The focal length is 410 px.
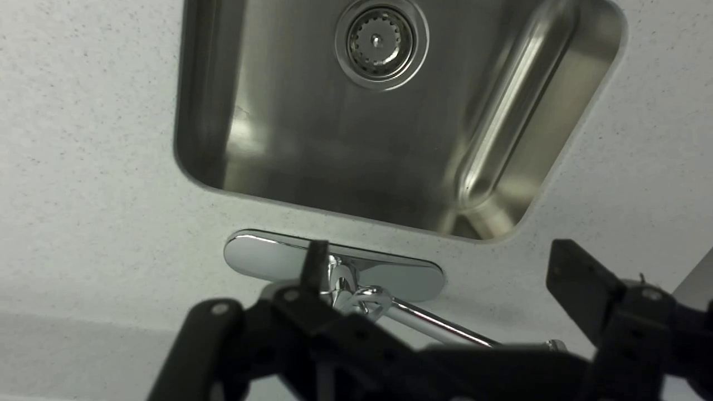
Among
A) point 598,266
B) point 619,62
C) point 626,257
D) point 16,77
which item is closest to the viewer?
point 598,266

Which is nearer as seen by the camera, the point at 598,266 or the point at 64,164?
the point at 598,266

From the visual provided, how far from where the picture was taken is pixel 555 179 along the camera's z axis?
432mm

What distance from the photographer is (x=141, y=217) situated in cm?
41.7

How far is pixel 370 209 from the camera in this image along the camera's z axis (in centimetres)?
54.7

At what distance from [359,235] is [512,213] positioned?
19.2 cm

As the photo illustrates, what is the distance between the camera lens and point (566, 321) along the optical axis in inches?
21.50

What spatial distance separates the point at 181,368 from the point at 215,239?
368mm

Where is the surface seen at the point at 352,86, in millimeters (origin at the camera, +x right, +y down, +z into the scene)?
(-7, -147, 523)

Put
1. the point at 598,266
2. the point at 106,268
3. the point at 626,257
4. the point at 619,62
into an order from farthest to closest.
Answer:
the point at 626,257
the point at 106,268
the point at 619,62
the point at 598,266

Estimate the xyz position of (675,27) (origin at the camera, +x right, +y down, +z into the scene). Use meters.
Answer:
(0.279, -0.154, 0.360)

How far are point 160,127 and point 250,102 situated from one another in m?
0.157

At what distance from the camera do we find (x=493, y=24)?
0.492m

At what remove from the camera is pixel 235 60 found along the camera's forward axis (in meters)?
0.478

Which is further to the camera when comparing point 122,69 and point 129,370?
point 129,370

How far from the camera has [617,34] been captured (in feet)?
1.210

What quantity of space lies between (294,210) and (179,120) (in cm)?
14.0

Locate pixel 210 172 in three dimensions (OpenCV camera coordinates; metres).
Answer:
(-0.169, -0.034, 0.470)

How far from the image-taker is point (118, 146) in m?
0.377

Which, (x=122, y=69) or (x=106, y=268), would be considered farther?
(x=106, y=268)

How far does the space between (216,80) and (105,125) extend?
0.144 meters

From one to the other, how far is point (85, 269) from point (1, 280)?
0.092 metres

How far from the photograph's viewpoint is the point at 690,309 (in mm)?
117
